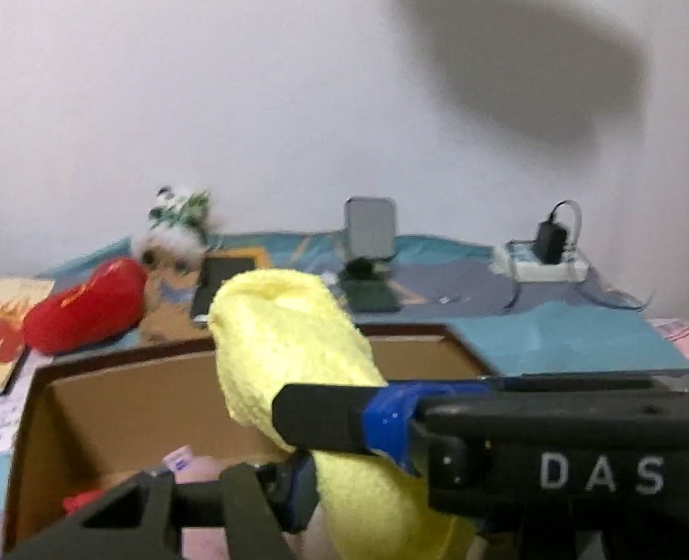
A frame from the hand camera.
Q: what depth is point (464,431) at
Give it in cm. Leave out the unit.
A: 8.6
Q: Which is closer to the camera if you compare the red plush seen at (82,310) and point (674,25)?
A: red plush seen at (82,310)
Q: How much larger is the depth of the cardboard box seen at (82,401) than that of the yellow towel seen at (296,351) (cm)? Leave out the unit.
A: 13.2
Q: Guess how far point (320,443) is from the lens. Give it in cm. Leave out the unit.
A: 12.8
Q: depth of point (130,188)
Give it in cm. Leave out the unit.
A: 60.7
